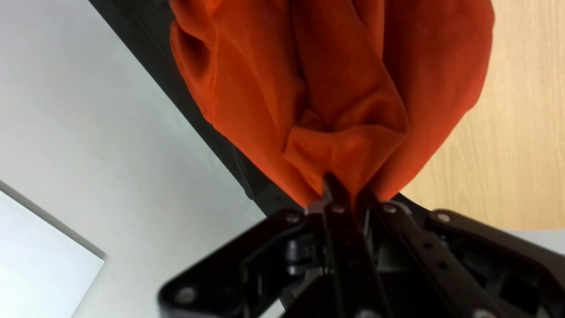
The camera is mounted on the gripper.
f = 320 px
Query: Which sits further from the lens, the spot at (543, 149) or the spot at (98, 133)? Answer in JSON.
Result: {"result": "spot at (98, 133)"}
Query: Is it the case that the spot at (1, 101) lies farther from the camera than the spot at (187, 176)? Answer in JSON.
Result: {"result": false}
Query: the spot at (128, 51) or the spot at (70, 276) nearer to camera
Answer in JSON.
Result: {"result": "spot at (70, 276)"}
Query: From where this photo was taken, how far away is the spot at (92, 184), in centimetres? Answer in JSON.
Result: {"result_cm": 106.3}
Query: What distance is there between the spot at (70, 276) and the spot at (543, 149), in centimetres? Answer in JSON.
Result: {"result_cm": 124.6}
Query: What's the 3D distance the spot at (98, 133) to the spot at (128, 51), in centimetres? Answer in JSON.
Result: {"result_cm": 42.8}
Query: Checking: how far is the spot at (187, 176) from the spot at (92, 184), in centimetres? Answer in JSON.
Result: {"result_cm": 43.5}
